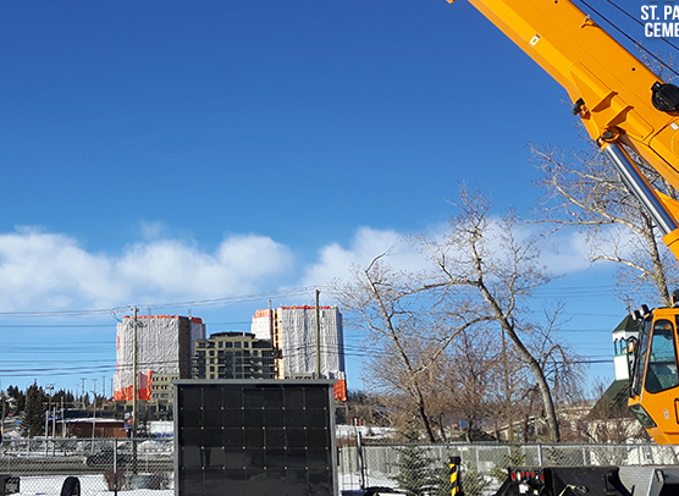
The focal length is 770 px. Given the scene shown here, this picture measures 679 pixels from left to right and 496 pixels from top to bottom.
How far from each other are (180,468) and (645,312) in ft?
22.7

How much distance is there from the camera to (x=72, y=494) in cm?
1209

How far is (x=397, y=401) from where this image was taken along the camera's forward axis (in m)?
32.8

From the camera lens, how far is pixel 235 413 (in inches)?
464

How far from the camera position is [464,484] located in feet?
58.3

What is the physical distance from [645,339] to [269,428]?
5578mm

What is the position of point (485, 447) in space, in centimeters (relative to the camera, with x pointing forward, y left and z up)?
(1957, -363, -498)

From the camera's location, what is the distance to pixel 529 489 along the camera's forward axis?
9.12 m

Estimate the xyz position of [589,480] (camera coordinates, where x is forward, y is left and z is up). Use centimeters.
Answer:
(856, -270, -252)

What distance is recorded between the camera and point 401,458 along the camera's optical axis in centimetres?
1673

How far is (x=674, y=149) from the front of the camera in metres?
9.66

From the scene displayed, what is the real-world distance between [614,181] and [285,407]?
13543mm

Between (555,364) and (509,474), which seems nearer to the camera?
(509,474)

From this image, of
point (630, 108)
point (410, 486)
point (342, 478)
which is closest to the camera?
point (630, 108)

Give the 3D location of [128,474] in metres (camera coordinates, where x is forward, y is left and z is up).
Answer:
(21.64, 5.95, -6.39)

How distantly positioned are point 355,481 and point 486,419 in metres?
16.0

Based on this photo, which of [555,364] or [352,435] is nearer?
[555,364]

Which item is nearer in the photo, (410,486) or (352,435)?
(410,486)

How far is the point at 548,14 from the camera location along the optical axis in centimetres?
1033

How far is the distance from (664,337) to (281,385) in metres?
5.52

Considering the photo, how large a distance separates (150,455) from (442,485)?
45.3 feet

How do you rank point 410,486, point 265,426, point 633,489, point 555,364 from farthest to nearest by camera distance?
1. point 555,364
2. point 410,486
3. point 265,426
4. point 633,489

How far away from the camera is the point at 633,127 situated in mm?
9896
